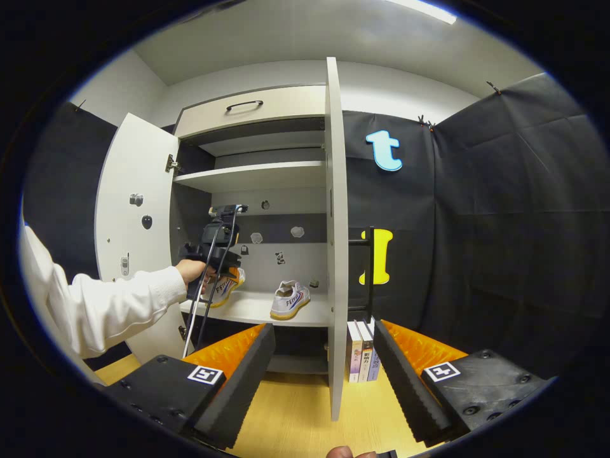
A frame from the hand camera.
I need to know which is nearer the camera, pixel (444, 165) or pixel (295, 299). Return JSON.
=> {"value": "pixel (295, 299)"}
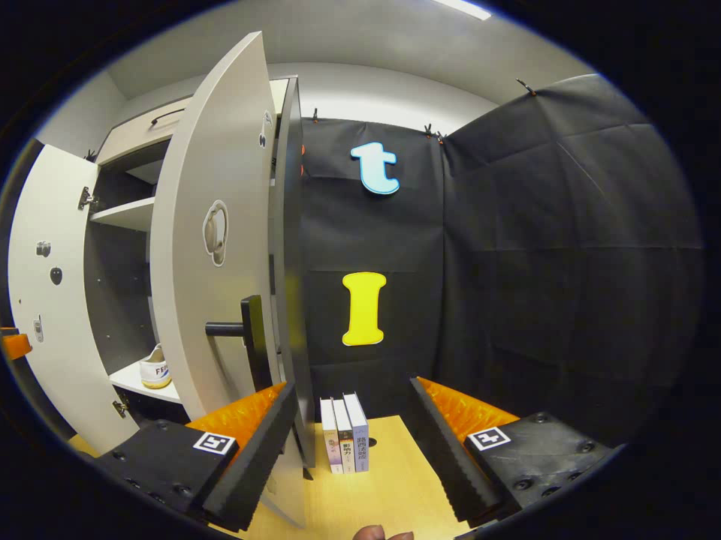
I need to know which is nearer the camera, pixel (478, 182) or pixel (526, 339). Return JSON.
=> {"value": "pixel (526, 339)"}
